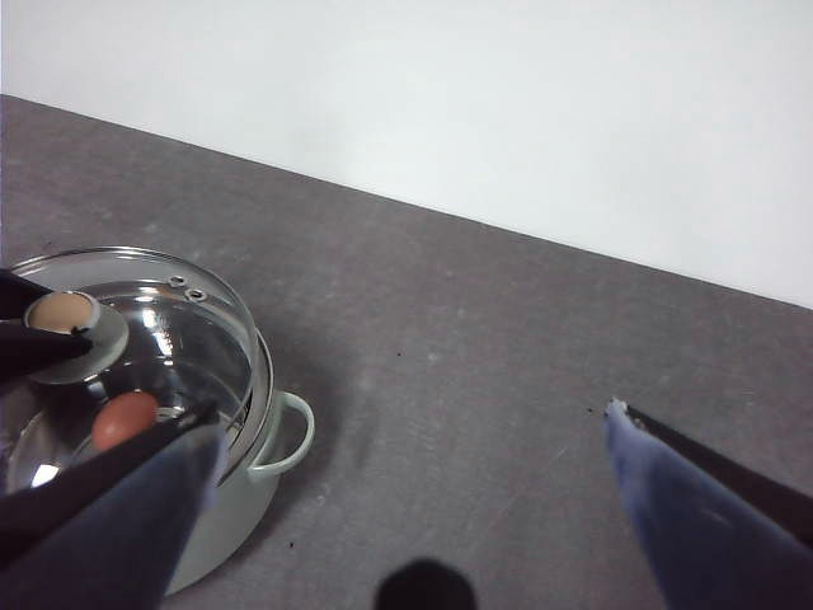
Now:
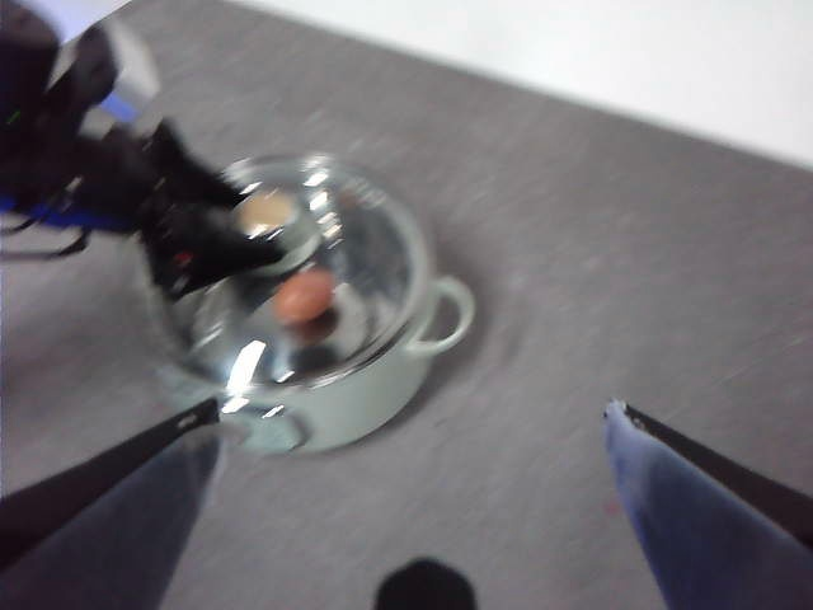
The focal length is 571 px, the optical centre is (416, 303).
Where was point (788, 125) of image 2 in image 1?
[589, 221]
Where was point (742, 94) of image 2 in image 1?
[549, 197]
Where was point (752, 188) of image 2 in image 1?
[567, 277]
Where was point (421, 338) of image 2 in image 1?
[260, 459]
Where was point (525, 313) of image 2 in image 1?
[375, 413]
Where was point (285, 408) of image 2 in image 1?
hidden
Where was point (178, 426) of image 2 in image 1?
on the gripper
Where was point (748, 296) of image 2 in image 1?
[573, 376]
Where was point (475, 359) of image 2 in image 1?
[327, 467]
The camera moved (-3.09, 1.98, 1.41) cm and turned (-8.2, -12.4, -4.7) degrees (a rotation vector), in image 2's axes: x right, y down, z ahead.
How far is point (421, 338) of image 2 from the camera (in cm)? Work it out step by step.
In image 1: (260, 459)
Lens distortion: small
With the camera's turn undone = (260, 459) rotated by (8.2, 12.4, 4.7) degrees = (382, 362)
Parallax in x = 382 - 421 = -39 px
Pixels from centre = 382 - 416 = -34 px
Depth = (focal length * move right - pixels from centre * move ahead) / parallax = (571 * (-3.09) - (-34) * 1.41) / (-39) = (-1764.39 - (-47.94)) / (-39) = -1716.45 / (-39) = 44.0 cm
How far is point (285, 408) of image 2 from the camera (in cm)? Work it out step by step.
In image 1: hidden, so can't triangulate
Depth ~ 40.9 cm
